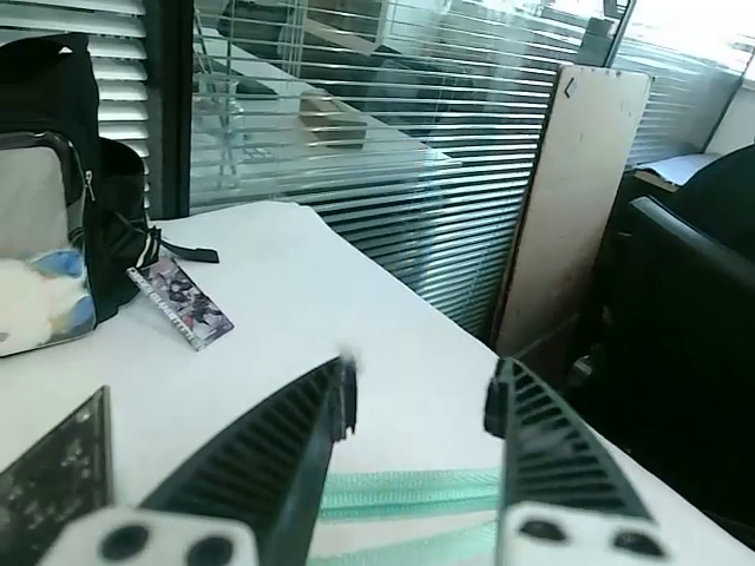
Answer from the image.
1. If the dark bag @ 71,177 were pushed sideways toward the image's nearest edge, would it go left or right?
left
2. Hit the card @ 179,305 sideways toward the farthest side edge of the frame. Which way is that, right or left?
right
